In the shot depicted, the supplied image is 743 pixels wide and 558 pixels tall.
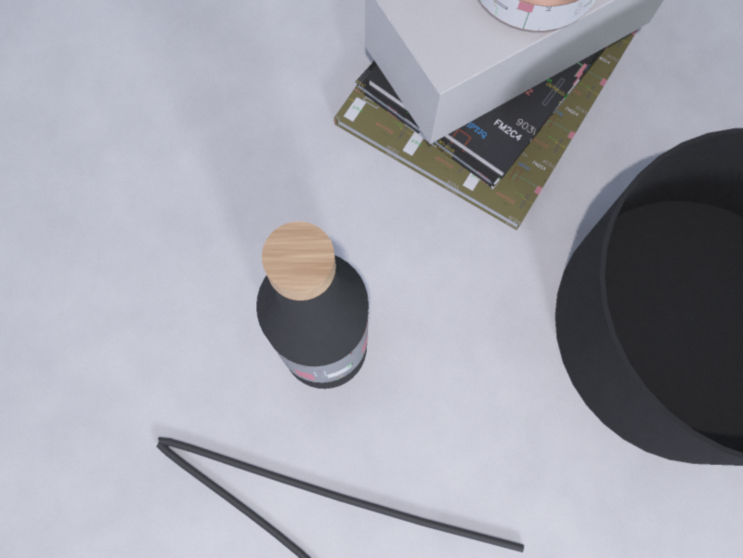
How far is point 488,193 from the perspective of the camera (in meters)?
0.550

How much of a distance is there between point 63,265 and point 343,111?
0.235 m

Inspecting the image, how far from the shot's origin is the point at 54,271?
1.785ft

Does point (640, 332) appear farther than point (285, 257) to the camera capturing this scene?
Yes

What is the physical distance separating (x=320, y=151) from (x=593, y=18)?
213 mm

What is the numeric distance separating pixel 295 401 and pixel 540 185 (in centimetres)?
23.7

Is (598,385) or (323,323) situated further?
(598,385)

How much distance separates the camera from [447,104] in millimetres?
486

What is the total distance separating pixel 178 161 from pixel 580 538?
0.394 meters

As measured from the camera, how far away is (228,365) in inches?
20.80

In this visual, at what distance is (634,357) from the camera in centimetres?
52.9

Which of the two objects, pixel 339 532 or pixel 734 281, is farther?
pixel 734 281

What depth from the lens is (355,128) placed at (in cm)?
56.2

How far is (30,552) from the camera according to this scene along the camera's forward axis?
1.627 feet

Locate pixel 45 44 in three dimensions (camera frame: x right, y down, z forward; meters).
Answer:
(-0.257, -0.185, 0.590)

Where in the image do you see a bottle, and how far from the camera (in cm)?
[312, 306], 33.6 cm

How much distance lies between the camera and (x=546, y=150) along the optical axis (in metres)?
0.559

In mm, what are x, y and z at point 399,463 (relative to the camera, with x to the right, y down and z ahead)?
(19, 126, 513)
